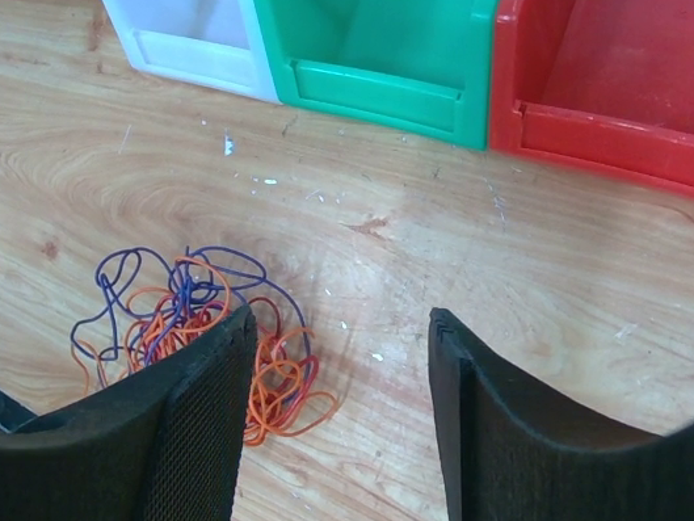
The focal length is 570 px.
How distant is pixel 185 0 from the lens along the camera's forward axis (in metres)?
0.374

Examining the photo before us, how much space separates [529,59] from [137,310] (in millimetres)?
291

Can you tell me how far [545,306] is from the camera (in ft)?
0.887

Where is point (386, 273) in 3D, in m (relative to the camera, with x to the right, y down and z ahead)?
(0.022, 0.007, 0.308)

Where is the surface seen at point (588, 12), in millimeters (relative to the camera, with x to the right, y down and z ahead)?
(119, -123, 271)

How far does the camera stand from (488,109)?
24.5cm

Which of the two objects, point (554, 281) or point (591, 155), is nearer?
point (591, 155)

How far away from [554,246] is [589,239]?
0.65 inches

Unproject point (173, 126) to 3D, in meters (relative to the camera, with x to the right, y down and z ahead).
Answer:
(-0.118, -0.092, 0.388)

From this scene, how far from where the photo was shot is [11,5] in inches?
19.00

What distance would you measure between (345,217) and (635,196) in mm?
151

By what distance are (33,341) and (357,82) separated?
0.321 m

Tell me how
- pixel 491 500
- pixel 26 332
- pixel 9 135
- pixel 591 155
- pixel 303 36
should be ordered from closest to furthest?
pixel 491 500 < pixel 591 155 < pixel 303 36 < pixel 26 332 < pixel 9 135

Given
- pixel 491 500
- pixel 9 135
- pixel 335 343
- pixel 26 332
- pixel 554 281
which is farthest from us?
pixel 9 135

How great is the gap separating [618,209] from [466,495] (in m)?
0.209

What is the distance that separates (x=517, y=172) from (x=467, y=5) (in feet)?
0.320

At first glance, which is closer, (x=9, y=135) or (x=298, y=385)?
(x=298, y=385)

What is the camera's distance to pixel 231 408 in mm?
118

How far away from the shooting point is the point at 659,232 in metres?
0.251

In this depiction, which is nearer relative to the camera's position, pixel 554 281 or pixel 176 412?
pixel 176 412

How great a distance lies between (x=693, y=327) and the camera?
0.793ft

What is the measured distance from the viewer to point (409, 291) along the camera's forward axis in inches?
11.87

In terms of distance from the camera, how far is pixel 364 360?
1.014 ft
